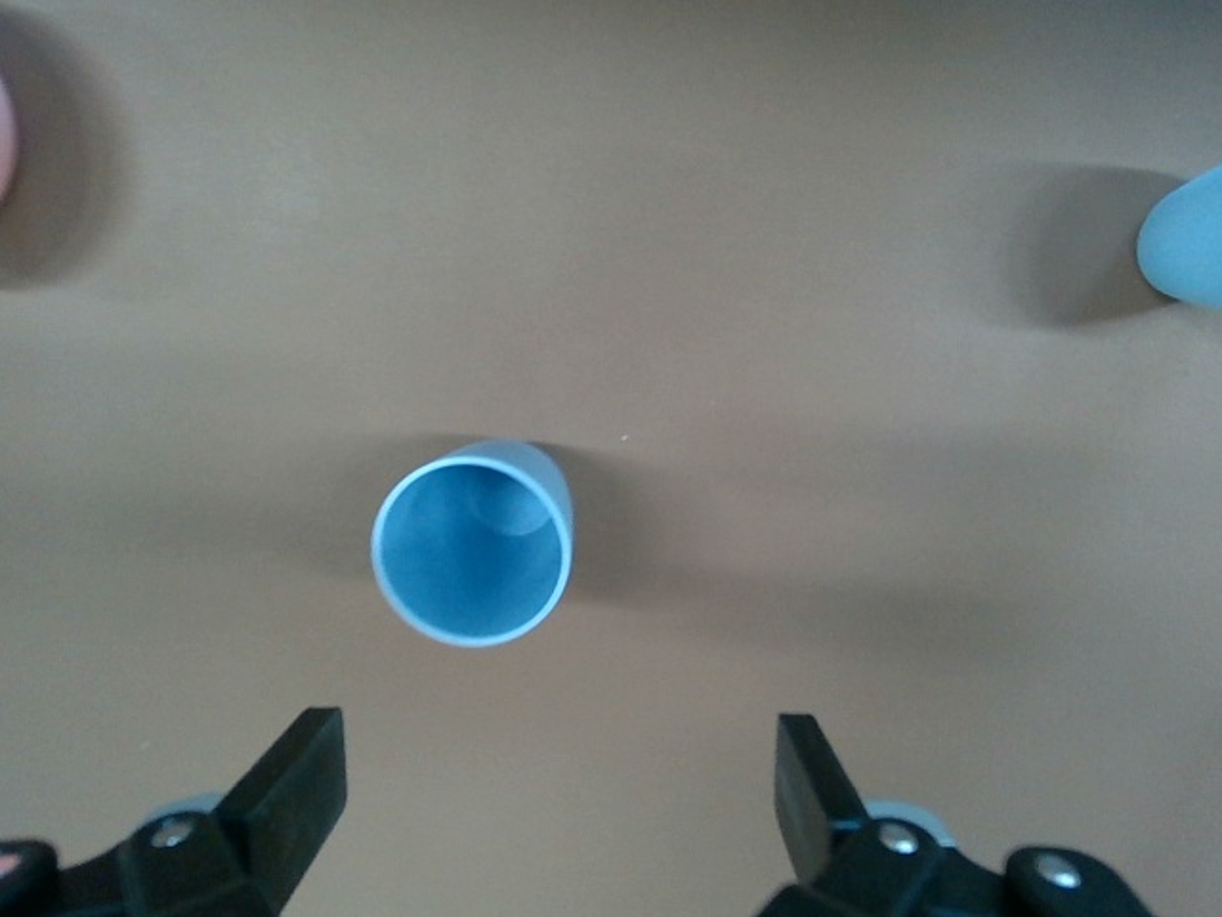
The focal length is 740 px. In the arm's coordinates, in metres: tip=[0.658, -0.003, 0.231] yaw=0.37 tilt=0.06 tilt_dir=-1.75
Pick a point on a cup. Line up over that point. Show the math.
Cup: at (472, 533)
Spot straight below the gripper: (604, 500)
Error right in the picture ≈ -0.069 m
Error up in the picture ≈ -0.014 m
Picture right, in the arm's axes = (cos(yaw), sin(yaw)) = (cos(0.37), sin(0.37)) = (0.932, 0.362)
Picture up, in the arm's axes = (-sin(yaw), cos(yaw)) = (-0.362, 0.932)
Move = error right * picture right + error up * picture up = -0.069 * (0.932, 0.362) + (-0.014) * (-0.362, 0.932) = (-0.059, -0.038) m
Goal = tip + move = (0.658, -0.003) + (-0.059, -0.038) = (0.599, -0.041) m
Distance to move = sqrt((-0.059)^2 + (-0.038)^2) = 0.070 m
Lined up before moving (within 0.02 m)? 0.070 >= 0.02, so no
